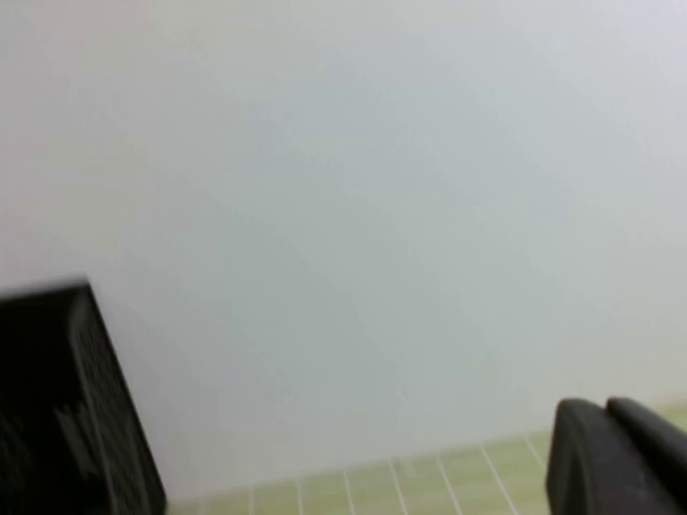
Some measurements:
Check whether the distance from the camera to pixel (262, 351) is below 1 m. yes
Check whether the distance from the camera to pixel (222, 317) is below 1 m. yes
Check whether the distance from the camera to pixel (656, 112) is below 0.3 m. no
